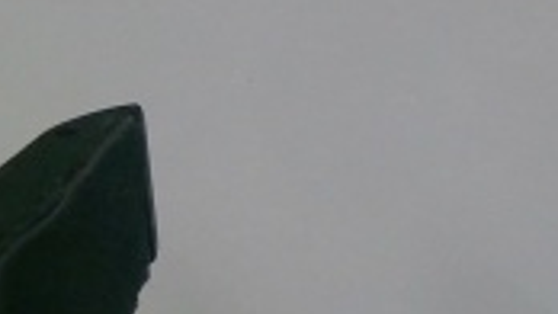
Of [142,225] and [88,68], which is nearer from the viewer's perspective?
[142,225]

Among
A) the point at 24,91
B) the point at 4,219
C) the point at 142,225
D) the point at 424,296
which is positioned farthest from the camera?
the point at 24,91

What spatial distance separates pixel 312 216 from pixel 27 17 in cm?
14.5

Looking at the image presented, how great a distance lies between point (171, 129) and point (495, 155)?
0.371 feet

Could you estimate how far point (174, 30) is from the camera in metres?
0.29

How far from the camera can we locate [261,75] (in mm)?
268

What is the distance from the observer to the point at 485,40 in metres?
0.30

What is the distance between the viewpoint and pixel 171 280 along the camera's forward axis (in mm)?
202

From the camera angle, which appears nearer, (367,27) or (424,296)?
(424,296)

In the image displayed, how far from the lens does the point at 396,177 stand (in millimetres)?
233

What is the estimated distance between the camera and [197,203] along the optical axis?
0.729ft

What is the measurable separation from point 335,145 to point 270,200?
0.03 m

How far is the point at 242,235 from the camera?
0.700 feet

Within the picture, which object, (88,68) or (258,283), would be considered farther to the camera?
(88,68)

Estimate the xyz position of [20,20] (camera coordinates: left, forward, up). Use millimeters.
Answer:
(98, 283, 53)

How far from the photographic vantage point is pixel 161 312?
0.640ft

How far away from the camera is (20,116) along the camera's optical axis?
0.24 m

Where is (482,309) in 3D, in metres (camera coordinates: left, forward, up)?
(-0.059, 0.198, -0.044)

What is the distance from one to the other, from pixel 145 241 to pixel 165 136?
0.480ft

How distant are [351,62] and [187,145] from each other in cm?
7.8

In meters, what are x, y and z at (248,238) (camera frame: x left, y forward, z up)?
(0.008, 0.213, -0.024)

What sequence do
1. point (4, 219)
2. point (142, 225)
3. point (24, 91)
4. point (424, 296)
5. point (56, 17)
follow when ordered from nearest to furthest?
point (4, 219), point (142, 225), point (424, 296), point (24, 91), point (56, 17)

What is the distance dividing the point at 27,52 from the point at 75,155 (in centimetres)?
19.9
